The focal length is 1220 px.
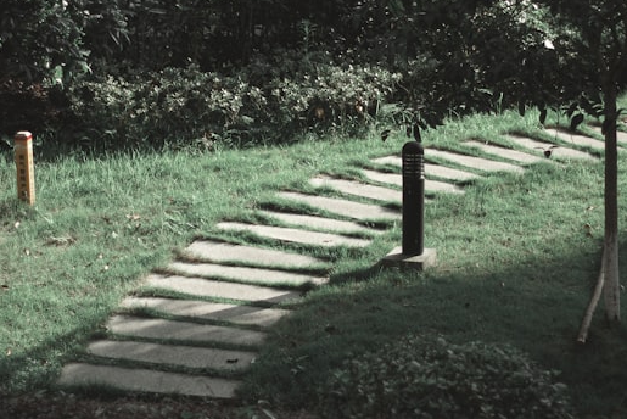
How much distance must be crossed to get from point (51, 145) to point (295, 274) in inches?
170

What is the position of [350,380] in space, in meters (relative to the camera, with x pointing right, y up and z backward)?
(0.15, -0.69, -4.94)

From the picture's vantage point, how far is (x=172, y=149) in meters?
12.3

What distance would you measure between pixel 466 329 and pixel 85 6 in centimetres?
441

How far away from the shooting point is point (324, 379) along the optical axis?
702cm

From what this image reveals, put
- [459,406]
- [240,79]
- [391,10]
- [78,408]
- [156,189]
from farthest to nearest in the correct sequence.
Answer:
1. [240,79]
2. [156,189]
3. [391,10]
4. [78,408]
5. [459,406]

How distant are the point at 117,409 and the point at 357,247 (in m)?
3.63

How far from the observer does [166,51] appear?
14.3 m

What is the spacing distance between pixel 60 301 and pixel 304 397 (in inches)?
89.8

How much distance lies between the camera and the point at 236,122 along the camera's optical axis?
12.7 metres

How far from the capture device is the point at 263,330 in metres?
7.93

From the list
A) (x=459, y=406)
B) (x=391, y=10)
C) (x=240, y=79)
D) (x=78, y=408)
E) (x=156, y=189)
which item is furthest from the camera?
(x=240, y=79)

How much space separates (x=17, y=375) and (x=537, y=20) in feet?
13.1

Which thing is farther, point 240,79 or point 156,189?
point 240,79

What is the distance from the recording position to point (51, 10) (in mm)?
8519

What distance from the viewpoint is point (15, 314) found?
8.13 meters

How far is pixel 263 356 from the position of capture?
7.45 m

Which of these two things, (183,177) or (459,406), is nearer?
(459,406)

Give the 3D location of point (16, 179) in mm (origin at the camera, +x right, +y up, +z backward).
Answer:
(-2631, 264, -10691)

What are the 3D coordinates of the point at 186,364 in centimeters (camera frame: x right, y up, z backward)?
(-77, -95, -741)

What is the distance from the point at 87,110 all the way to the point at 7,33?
4.08 m

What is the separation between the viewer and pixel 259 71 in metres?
13.7

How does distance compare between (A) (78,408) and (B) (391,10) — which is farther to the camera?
(B) (391,10)
